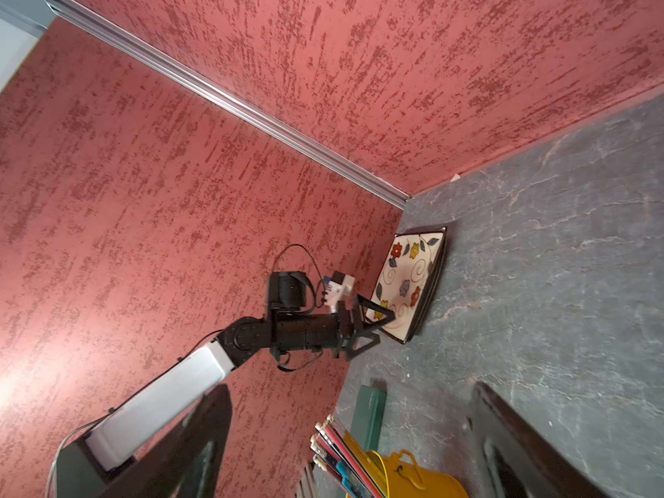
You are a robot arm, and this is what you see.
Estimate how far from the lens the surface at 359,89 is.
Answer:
50.6 centimetres
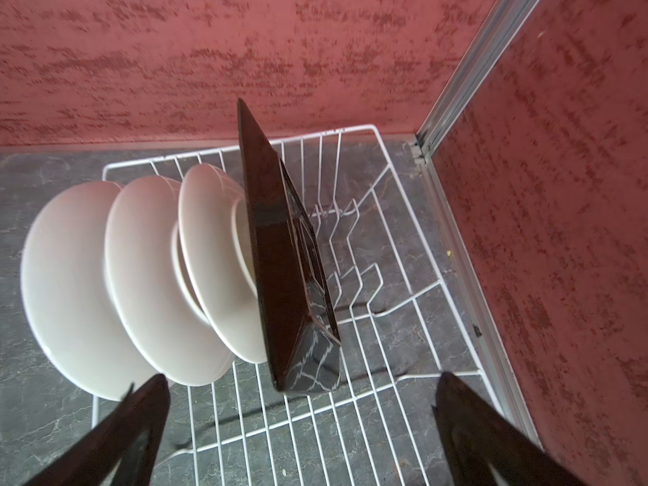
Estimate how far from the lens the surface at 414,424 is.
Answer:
33.9 centimetres
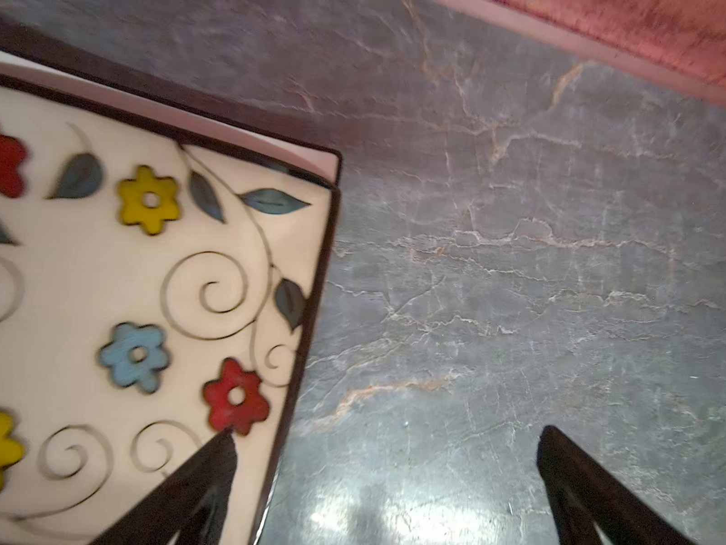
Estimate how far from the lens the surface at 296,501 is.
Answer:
21.0 centimetres
